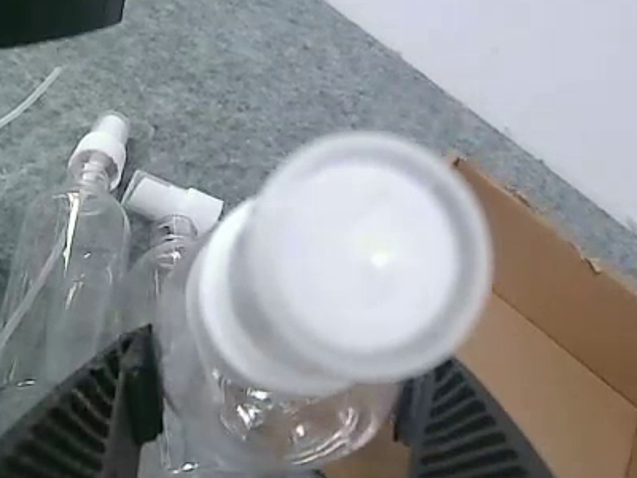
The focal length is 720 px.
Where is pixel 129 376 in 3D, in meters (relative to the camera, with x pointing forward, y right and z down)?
(0.117, -0.031, 0.023)

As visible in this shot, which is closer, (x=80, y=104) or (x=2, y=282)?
(x=2, y=282)

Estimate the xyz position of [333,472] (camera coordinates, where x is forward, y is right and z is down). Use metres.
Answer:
(0.268, 0.005, 0.085)

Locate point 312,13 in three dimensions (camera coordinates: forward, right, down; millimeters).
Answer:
(492, -4, -156)

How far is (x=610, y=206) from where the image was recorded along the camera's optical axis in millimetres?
476

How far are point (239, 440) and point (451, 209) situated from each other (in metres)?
0.065

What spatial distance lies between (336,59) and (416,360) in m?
0.415

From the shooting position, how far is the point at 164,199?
30.9cm

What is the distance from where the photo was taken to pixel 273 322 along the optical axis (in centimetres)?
7.3

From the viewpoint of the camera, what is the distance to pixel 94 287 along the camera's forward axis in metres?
0.282

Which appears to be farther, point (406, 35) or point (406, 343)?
point (406, 35)

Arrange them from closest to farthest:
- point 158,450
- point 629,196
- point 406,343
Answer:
point 406,343, point 158,450, point 629,196

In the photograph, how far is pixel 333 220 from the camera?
0.071 metres

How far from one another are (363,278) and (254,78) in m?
0.361

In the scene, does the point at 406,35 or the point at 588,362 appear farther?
the point at 406,35

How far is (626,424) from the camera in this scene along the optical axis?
1.152 ft

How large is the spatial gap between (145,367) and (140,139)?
0.799 ft

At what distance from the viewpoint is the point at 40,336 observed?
0.258m

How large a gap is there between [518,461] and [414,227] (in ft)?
0.138

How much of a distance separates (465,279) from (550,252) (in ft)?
0.942

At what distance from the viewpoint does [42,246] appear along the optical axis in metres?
0.279

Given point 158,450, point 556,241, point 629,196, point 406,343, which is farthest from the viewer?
point 629,196

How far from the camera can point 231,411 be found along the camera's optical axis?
0.380ft
